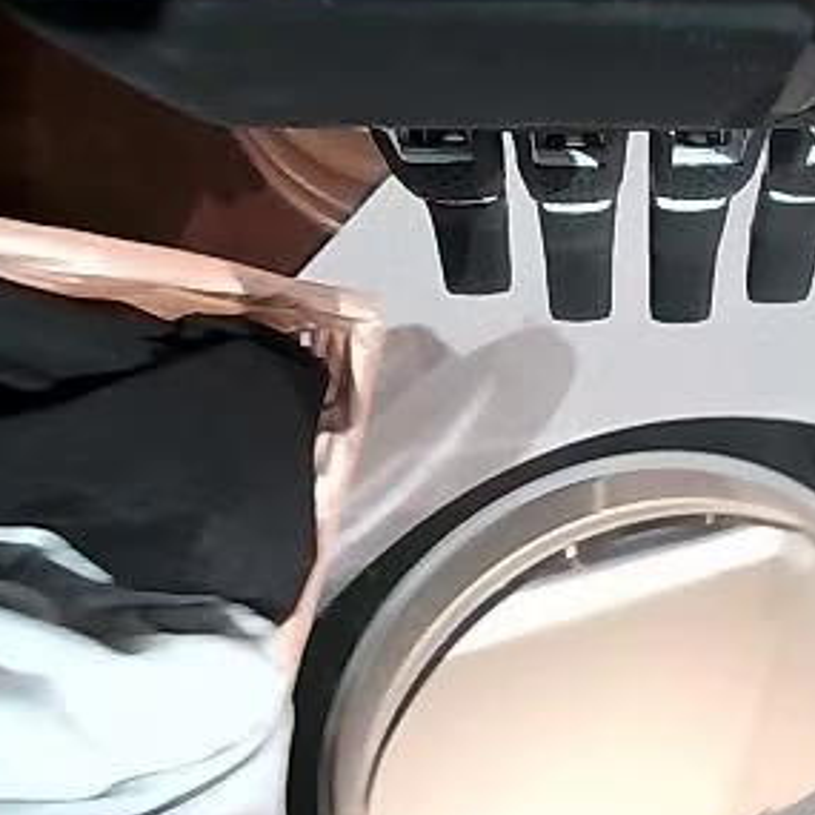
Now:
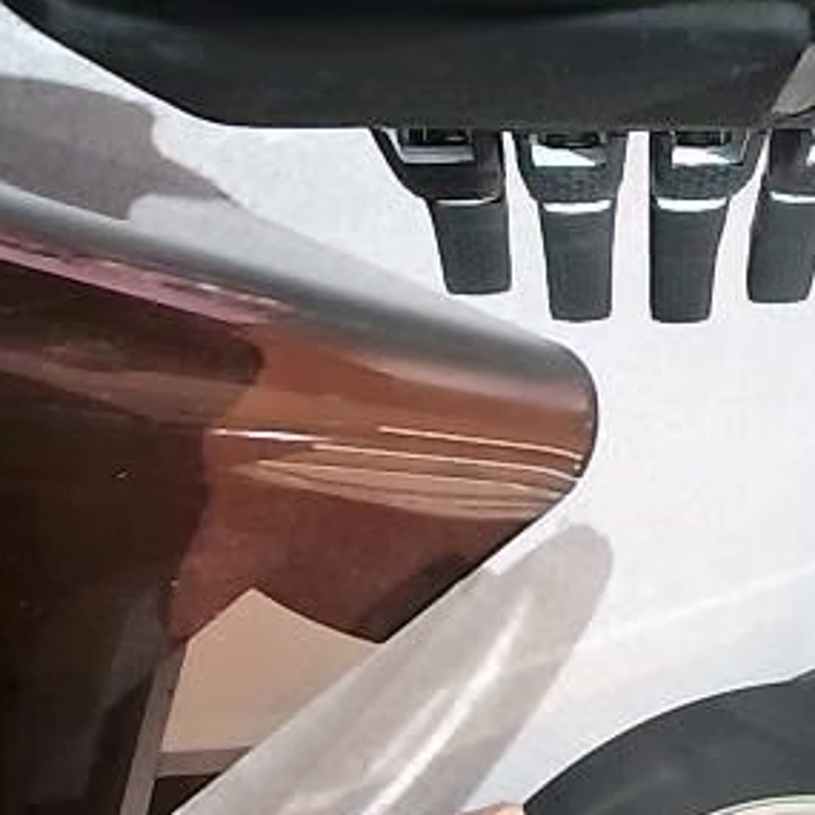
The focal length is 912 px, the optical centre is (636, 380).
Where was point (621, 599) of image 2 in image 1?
[591, 401]
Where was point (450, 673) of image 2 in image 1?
[421, 433]
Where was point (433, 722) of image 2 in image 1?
[403, 474]
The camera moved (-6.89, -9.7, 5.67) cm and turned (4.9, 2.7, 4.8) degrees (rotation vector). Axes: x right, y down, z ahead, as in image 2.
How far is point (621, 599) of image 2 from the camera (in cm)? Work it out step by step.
In image 1: (591, 401)
Lens distortion: small
Corrected for the turn = (591, 401) rotated by (-4.9, -2.7, -4.8) degrees = (553, 485)
Disparity in y = 485 − 599 = -114 px
Pixels from centre = 485 − 380 = 105 px
Depth = (focal length × move down − pixels from centre × move ahead) / disparity = (912 × (-9.7) − 105 × 5.67) / (-114) = (-8846.4 − 595.35) / (-114) = -9441.75 / (-114) = 82.8 cm
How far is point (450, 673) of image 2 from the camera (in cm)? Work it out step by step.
In image 1: (421, 433)
Lens distortion: small
Corrected for the turn = (421, 433) rotated by (-4.9, -2.7, -4.8) degrees = (381, 533)
Disparity in y = 533 − 673 = -140 px
Pixels from centre = 533 − 380 = 153 px
Depth = (focal length × move down − pixels from centre × move ahead) / disparity = (912 × (-9.7) − 153 × 5.67) / (-140) = (-8846.4 − 867.51) / (-140) = -9713.91 / (-140) = 69.4 cm
